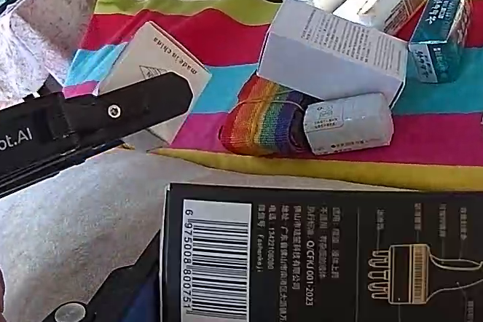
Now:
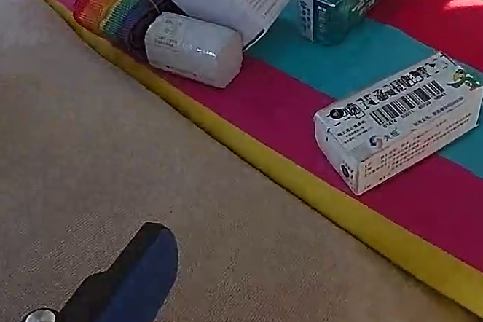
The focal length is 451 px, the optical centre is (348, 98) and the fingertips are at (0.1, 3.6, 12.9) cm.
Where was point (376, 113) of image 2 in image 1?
out of view
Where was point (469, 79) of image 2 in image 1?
out of view
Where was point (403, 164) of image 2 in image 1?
out of view
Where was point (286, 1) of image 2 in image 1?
[406, 56]
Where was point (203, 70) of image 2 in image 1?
[370, 132]
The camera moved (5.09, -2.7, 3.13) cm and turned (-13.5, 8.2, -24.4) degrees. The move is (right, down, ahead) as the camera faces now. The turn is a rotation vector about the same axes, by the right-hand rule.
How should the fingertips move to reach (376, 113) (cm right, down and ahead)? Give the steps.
In image 1: out of view, so can't triangulate
Estimated depth ≈ 19.0 cm
Right of the camera = (x - centre x) * depth / focal length = (376 - 348) * 19.0 / 451 = 1.2 cm
Down from the camera = (y - centre y) * depth / focal length = (113 - 98) * 19.0 / 451 = 0.6 cm
From the fingertips = (right, down, depth) - fingertips = (1.2, 0.6, 19.0) - (0.1, 3.6, 12.9) = (1.1, -3.0, 6.1) cm
Would closing now pinch that exact spot? no
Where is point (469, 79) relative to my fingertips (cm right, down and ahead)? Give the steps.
In image 1: out of view, so can't triangulate
Estimated depth ≈ 20.4 cm
Right of the camera = (x - centre x) * depth / focal length = (469 - 348) * 20.4 / 451 = 5.5 cm
Down from the camera = (y - centre y) * depth / focal length = (79 - 98) * 20.4 / 451 = -0.9 cm
From the fingertips = (right, down, depth) - fingertips = (5.5, -0.9, 20.4) - (0.1, 3.6, 12.9) = (5.4, -4.5, 7.5) cm
Would closing now pinch that exact spot? no
